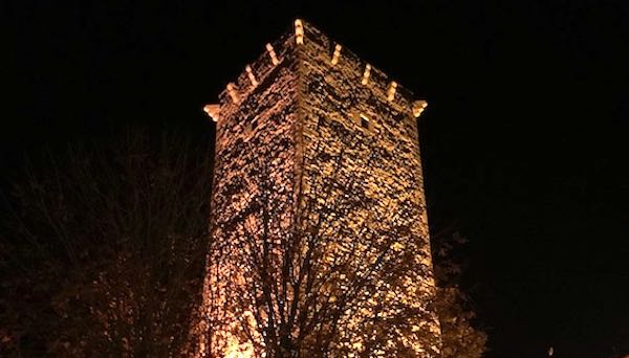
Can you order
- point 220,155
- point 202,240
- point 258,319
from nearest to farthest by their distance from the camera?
point 258,319
point 202,240
point 220,155

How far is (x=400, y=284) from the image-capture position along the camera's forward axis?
10523 millimetres

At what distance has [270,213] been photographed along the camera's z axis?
396 inches

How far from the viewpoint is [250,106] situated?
1234 centimetres

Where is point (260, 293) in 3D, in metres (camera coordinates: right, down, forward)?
(-0.75, 1.59, 9.16)

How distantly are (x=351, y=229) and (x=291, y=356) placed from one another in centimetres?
271

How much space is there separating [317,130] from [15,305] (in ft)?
17.2

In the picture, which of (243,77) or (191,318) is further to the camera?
(243,77)

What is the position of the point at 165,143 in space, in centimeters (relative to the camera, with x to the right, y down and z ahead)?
(-235, -55, 1038)

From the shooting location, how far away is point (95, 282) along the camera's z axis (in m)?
9.48

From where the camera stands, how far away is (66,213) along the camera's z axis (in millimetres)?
9609

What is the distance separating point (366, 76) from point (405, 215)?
2824 millimetres

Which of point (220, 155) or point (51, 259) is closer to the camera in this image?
point (51, 259)

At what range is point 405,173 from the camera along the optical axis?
40.0ft

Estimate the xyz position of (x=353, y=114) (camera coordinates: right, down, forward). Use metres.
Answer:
(0.71, -1.16, 11.87)

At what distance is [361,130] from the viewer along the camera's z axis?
1180cm

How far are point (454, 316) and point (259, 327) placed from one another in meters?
4.14

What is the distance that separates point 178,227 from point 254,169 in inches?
71.3

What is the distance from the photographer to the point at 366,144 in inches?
460

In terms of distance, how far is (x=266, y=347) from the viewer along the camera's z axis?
823 centimetres

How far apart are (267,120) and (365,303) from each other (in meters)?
3.71

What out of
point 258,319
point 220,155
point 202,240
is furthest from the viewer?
point 220,155

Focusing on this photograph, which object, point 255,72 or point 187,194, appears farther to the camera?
point 255,72
